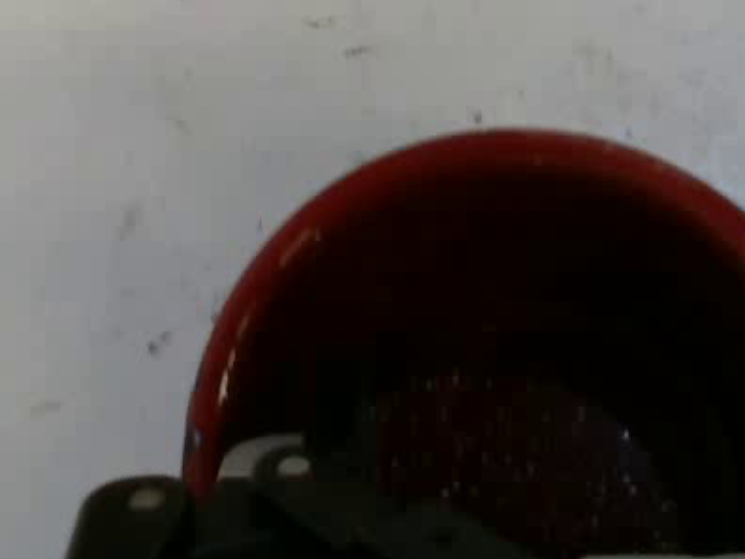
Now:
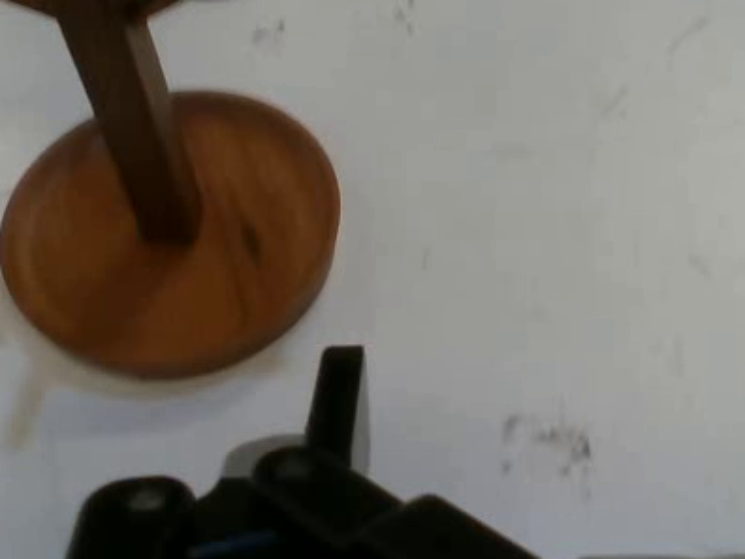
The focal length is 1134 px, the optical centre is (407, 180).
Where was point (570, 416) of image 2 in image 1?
out of view
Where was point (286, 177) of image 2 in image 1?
out of view
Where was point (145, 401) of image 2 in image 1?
out of view
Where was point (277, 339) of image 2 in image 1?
out of view
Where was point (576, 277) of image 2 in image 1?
out of view
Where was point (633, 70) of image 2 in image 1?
out of view
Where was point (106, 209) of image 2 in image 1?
out of view
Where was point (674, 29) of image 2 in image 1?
out of view
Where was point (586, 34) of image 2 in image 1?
out of view
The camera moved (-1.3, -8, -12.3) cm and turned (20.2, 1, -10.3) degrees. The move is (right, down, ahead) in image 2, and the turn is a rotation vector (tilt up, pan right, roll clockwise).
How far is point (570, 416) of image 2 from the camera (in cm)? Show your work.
Match in image 1: out of view, so can't triangulate
Estimated depth: about 43.9 cm
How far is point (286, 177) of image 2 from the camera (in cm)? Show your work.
Match in image 1: out of view, so can't triangulate
Estimated depth: about 50.8 cm
